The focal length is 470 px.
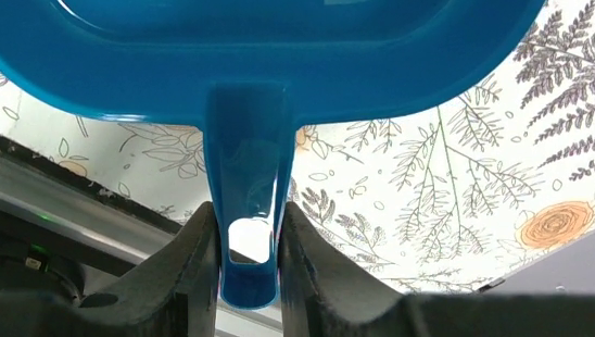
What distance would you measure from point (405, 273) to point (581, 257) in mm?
121

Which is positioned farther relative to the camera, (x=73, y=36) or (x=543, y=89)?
(x=543, y=89)

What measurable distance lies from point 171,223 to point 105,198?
0.035 meters

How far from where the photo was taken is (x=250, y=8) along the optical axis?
11.3cm

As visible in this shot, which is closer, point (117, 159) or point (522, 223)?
point (117, 159)

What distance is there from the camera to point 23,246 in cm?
20.5

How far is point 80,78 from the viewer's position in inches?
3.92

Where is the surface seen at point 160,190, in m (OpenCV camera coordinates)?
(-0.064, 0.010, 0.211)

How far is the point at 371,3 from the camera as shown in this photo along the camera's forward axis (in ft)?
0.373

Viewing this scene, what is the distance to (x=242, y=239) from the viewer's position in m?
0.129

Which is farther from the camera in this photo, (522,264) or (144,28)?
(522,264)

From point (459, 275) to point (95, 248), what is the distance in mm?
213

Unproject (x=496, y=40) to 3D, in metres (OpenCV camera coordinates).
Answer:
(0.040, -0.026, 0.099)

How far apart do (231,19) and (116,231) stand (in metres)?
0.154

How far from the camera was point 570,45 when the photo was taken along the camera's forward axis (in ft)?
0.620

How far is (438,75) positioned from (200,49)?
0.056 meters

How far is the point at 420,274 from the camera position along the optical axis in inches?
11.43

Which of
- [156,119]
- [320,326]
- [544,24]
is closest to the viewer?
[320,326]

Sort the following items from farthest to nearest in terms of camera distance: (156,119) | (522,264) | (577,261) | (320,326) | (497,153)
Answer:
(577,261) > (522,264) > (497,153) > (156,119) > (320,326)

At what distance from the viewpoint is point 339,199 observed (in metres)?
0.233

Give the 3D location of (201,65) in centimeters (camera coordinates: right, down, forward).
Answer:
(-2.3, -2.4, 11.0)

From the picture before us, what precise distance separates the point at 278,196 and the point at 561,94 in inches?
5.88

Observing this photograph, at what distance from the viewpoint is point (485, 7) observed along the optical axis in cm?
10.4
